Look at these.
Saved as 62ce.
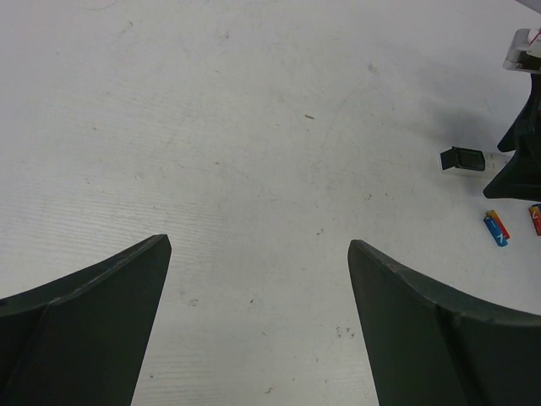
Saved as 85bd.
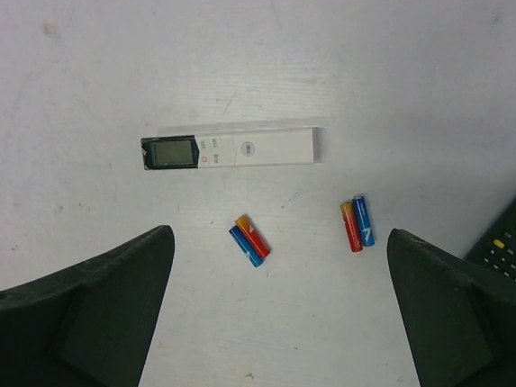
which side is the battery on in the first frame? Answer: Right
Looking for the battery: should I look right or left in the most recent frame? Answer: Right
